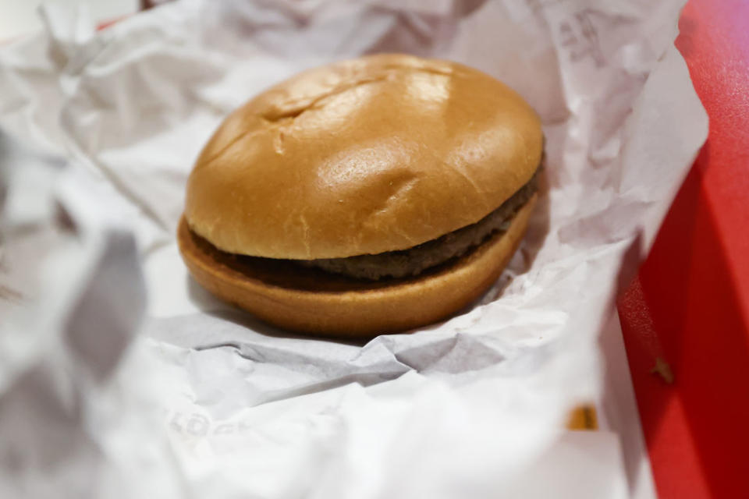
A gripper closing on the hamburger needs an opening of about 0.10 m.
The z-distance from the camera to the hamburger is 0.20 m.
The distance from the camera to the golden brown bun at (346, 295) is 0.21 m.
